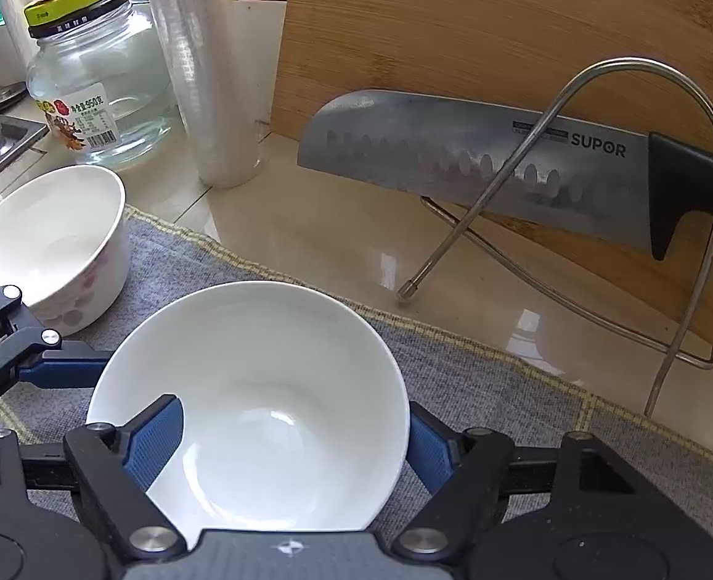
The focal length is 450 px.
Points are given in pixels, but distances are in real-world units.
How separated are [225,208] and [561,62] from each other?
21.5 cm

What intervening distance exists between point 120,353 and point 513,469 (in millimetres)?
138

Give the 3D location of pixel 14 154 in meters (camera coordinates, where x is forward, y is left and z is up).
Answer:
(0.343, 0.328, 0.137)

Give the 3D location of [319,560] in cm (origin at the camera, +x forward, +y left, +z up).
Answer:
(5.0, 0.4, -3.3)

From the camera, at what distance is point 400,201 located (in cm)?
28.4

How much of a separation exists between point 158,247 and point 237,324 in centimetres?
11.5

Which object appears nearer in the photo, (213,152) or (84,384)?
(84,384)

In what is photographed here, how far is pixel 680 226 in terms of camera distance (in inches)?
5.73

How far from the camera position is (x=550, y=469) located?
85 millimetres

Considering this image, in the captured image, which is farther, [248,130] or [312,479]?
[248,130]

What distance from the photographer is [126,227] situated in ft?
0.71

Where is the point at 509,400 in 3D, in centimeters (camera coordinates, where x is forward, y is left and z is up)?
(20.0, -7.2, -5.0)

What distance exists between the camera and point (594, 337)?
220 millimetres

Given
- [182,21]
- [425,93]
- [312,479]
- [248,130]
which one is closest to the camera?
[312,479]

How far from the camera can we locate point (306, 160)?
236 millimetres

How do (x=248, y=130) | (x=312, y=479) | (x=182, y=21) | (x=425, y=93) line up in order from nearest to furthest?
(x=312, y=479) < (x=425, y=93) < (x=182, y=21) < (x=248, y=130)

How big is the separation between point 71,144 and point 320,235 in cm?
21.7

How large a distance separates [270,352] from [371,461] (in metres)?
0.06

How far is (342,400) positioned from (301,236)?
0.14 meters

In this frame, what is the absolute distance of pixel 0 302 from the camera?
0.14 m

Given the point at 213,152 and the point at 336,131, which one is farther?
the point at 213,152

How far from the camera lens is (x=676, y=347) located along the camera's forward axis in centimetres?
16.4

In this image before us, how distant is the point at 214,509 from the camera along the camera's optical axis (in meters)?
0.14
